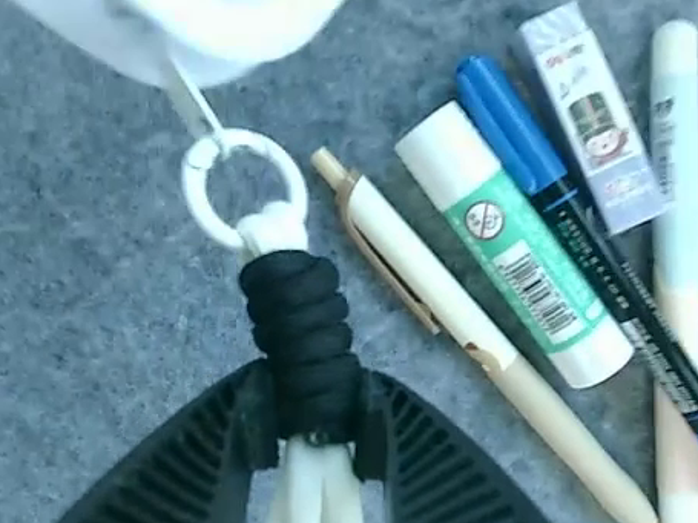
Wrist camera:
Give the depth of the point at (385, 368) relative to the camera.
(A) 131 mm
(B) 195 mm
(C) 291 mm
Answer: B
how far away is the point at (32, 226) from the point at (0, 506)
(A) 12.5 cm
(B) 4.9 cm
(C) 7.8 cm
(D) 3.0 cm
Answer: C
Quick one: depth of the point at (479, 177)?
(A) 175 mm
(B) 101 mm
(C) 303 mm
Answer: A
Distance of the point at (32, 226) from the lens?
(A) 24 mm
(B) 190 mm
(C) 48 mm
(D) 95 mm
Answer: B
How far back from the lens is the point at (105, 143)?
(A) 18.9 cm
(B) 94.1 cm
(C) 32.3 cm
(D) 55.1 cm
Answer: A
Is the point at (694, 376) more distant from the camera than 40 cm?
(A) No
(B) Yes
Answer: A
